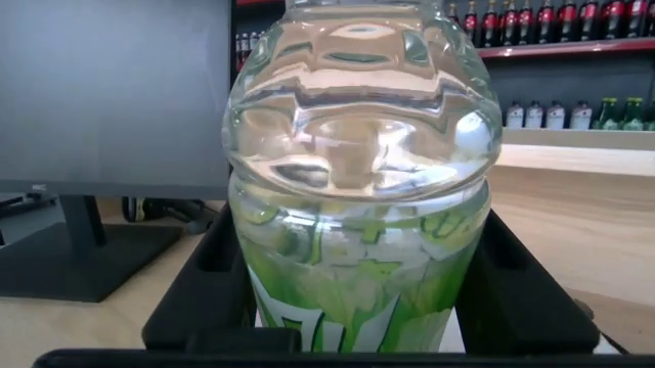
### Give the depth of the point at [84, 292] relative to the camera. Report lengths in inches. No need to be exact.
14 in, roughly.

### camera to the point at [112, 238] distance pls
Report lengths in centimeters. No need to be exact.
Maybe 49 cm.

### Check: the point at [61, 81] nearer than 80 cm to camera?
yes

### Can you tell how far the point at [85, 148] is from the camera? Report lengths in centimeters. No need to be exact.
Maybe 40 cm.

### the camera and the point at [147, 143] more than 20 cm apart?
yes

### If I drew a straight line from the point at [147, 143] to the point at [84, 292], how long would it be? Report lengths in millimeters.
Approximately 178 mm.

